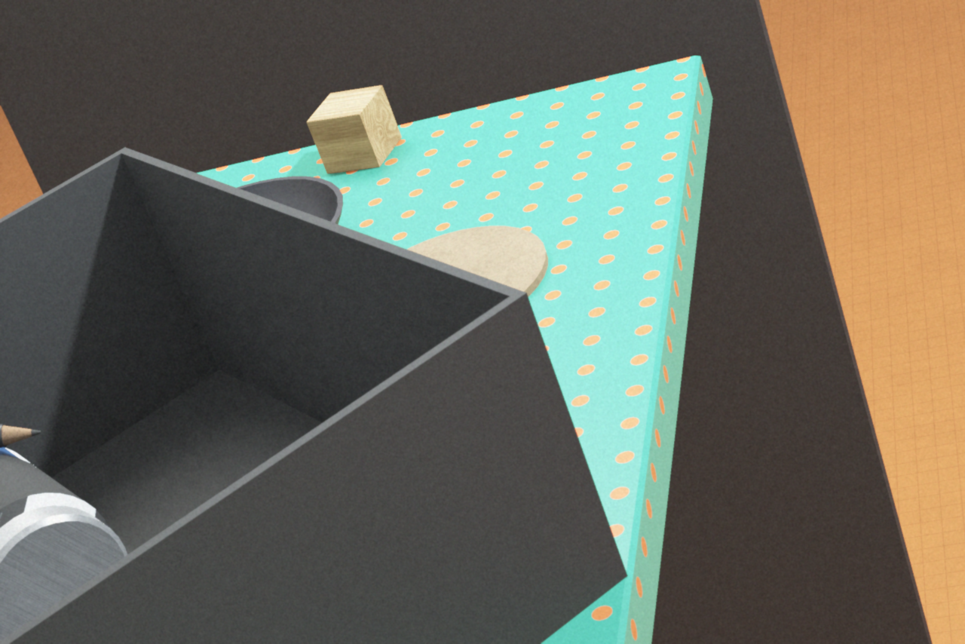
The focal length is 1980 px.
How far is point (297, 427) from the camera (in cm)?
85.8
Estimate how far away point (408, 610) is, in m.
0.645
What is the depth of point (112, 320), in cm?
89.0
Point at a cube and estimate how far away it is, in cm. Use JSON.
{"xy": [354, 130], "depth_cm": 107.1}
